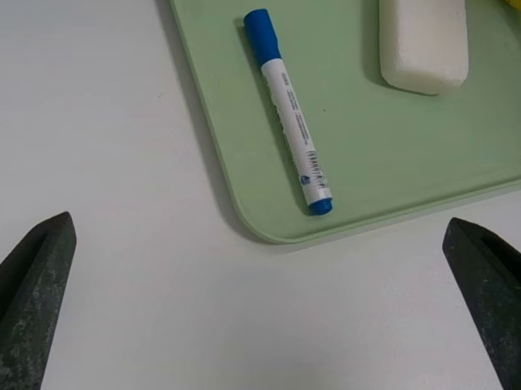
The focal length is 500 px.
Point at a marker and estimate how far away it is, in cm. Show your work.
Location: (259, 28)
Edges: (253, 11), (323, 214)
Apparent span = √((323 - 253)² + (214 - 11)²) = 215 px
Actual span ≈ 14.5 cm
Depth = focal length · actual span / apparent span = 500 · 14.5 / 215 = 33.7 cm
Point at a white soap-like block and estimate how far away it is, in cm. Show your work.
Location: (421, 5)
Edges: (379, 32), (466, 31)
Apparent span = √((466 - 379)² + (32 - 31)²) = 87 px
Actual span ≈ 6.4 cm
Depth = focal length · actual span / apparent span = 500 · 6.4 / 87 = 36.8 cm
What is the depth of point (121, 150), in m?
0.31
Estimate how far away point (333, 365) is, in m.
0.31
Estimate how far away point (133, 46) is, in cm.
32.4
